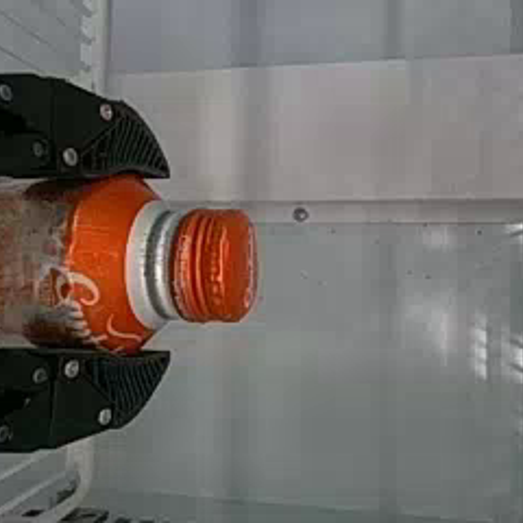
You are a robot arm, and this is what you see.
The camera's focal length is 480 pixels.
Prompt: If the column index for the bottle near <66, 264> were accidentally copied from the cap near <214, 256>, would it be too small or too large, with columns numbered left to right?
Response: too large

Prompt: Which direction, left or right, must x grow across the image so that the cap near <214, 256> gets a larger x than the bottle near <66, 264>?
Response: right

